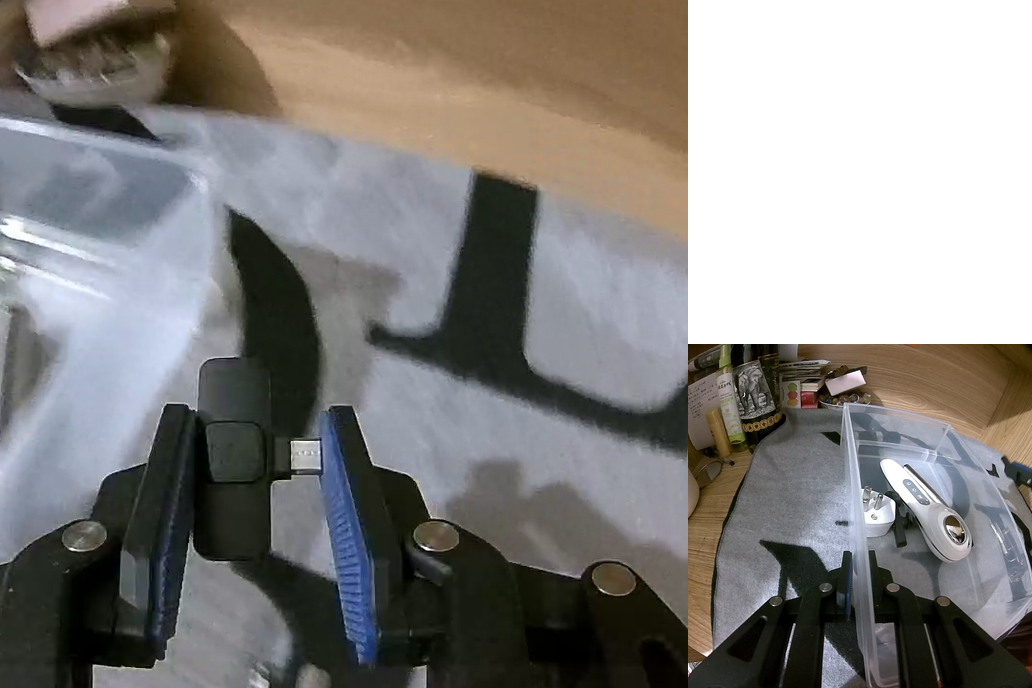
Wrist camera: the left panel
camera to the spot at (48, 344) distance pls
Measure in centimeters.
22.7 centimeters
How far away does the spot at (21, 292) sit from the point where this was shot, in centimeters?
24.2 centimeters
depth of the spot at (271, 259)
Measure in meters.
0.277 meters
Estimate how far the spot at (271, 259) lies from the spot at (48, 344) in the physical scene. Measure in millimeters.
111 millimeters
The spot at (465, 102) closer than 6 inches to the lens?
no
